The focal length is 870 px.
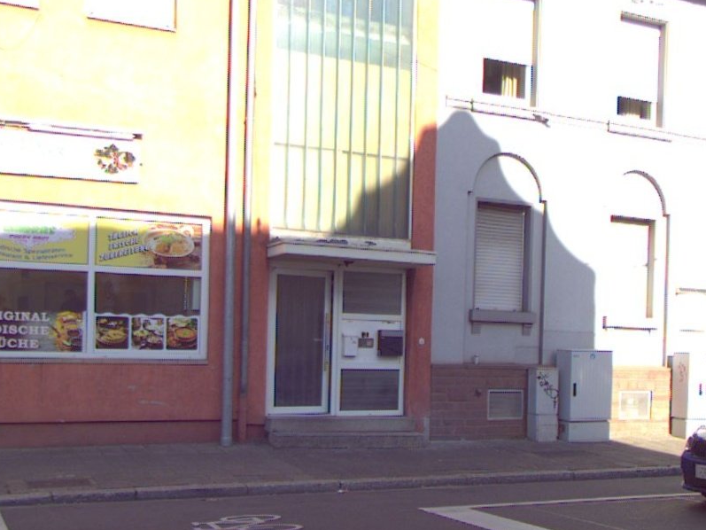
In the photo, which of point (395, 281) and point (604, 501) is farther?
point (395, 281)

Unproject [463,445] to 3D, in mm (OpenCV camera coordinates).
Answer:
(1559, 2442, 12198)

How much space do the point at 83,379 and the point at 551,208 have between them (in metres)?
7.69

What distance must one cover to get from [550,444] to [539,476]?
211cm

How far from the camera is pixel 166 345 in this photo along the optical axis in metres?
11.4

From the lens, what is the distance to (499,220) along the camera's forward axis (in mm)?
14100

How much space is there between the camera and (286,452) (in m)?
10.7

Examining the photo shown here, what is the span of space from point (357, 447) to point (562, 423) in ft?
12.8

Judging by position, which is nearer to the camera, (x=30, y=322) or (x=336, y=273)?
(x=30, y=322)

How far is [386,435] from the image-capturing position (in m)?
12.1

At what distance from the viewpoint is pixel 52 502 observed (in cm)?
785

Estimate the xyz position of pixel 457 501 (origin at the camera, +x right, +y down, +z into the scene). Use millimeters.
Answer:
(1033, 2235, 8478)

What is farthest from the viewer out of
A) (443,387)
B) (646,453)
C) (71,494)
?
(443,387)

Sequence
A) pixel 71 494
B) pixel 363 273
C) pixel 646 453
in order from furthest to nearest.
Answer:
pixel 363 273, pixel 646 453, pixel 71 494

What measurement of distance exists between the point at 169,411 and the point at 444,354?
4291mm

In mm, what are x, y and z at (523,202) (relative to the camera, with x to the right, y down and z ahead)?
(2692, -932, 14115)

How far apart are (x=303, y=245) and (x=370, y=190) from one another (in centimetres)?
180

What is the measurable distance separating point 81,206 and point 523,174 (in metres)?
6.85

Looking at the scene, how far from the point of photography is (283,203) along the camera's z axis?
1224 cm

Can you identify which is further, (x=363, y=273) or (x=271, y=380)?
(x=363, y=273)

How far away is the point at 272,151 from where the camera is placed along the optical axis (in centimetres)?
1229

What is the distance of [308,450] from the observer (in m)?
10.9

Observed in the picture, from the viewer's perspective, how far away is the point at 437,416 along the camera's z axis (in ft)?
42.7
